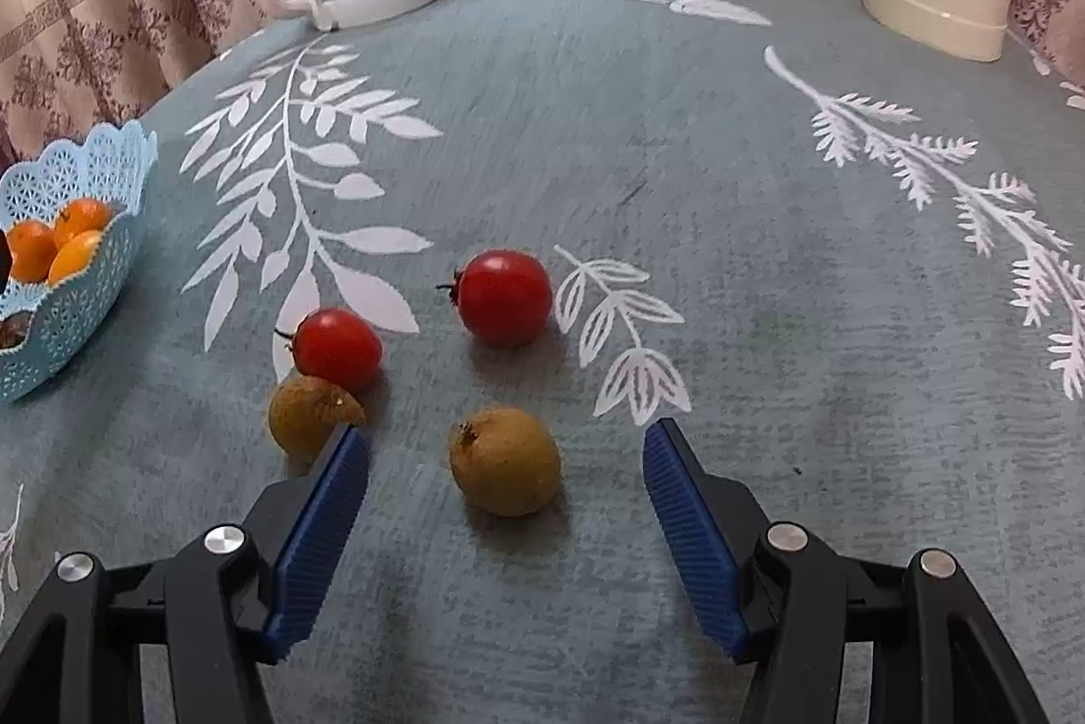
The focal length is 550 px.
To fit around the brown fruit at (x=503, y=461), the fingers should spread 2.7 cm.
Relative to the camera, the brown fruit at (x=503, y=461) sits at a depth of 12.2 cm.
